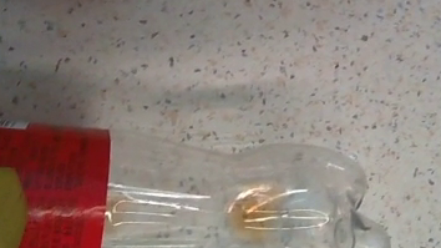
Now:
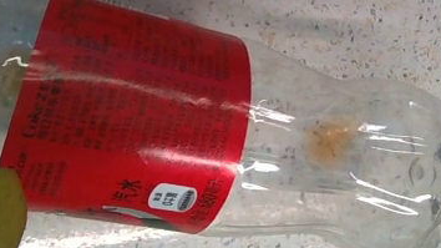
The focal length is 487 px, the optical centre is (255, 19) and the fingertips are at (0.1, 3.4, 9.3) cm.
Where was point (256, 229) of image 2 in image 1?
out of view
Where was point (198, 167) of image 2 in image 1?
out of view
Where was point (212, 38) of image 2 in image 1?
[72, 139]
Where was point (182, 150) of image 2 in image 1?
out of view
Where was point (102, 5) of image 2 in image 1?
out of view
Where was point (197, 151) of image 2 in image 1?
out of view
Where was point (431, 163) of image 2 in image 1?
[350, 226]
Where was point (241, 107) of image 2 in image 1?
[95, 214]
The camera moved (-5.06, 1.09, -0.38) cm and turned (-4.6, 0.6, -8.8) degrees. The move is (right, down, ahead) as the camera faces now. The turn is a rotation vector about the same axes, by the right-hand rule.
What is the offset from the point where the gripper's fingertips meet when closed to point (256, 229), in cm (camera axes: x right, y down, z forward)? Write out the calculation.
In image 1: out of view, so can't triangulate
Depth by eye ≈ 21.9 cm
Right of the camera = (x − centre x) × depth / focal length = (256 − 255) × 21.9 / 487 = 0.0 cm
Down from the camera = (y − centre y) × depth / focal length = (229 − 19) × 21.9 / 487 = 9.4 cm
From the fingertips = (right, down, depth) − fingertips = (0.0, 9.4, 21.9) − (0.1, 3.4, 9.3) = (-0.1, 6.0, 12.6) cm
Between the fingers? no
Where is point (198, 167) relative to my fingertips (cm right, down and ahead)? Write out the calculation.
In image 1: out of view, so can't triangulate
Depth by eye ≈ 13.9 cm
Right of the camera = (x − centre x) × depth / focal length = (198 − 255) × 13.9 / 487 = -1.6 cm
Down from the camera = (y − centre y) × depth / focal length = (167 − 19) × 13.9 / 487 = 4.2 cm
From the fingertips = (right, down, depth) − fingertips = (-1.6, 4.2, 13.9) − (0.1, 3.4, 9.3) = (-1.7, 0.8, 4.6) cm
Between the fingers? no
